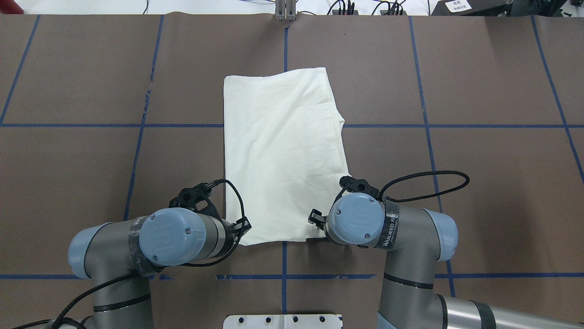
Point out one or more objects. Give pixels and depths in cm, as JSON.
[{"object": "black power adapter", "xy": [440, 7], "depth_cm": 112.8}, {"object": "aluminium frame post", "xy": [285, 10], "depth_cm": 99.3}]
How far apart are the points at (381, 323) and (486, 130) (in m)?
0.674
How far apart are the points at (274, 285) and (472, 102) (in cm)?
75.5
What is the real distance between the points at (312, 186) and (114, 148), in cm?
54.8
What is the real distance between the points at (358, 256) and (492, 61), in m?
0.737
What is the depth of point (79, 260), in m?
0.443
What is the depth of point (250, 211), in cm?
79.4
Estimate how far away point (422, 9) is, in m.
1.198
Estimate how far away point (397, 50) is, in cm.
99.5
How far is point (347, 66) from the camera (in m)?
0.973
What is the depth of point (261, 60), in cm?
98.1
